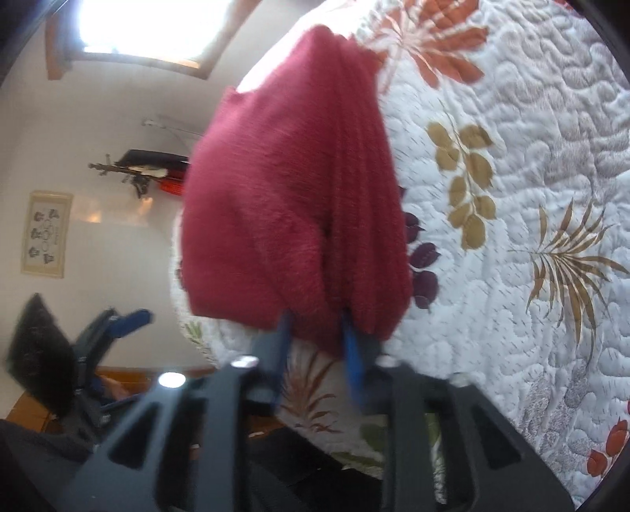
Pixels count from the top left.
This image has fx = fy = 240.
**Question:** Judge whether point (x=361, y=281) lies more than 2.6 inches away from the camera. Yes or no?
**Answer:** yes

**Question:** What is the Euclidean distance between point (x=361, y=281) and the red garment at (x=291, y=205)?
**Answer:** about 2.1 inches

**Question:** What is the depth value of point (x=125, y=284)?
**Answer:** about 74.8 inches

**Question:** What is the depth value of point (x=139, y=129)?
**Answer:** about 72.5 inches

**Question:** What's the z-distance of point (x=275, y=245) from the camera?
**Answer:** about 4.9 inches

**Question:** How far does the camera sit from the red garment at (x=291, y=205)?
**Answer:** about 5.0 inches

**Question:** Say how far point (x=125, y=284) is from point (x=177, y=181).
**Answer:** about 47.6 inches

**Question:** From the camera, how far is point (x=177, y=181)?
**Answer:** about 82.8 inches

